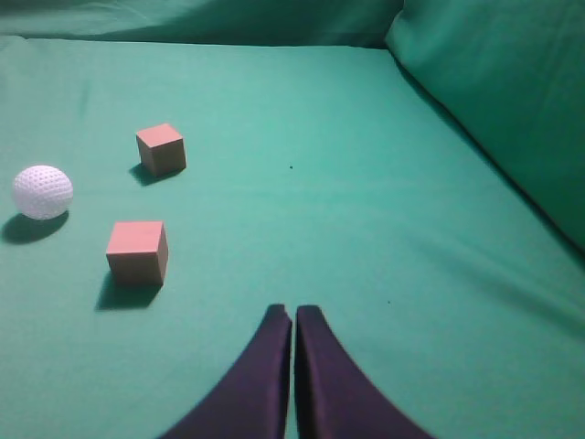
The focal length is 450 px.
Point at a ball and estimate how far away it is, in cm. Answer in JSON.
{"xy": [43, 191], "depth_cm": 32.1}
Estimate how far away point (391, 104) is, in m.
0.525
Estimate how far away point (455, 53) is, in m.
0.493
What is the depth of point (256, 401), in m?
0.073
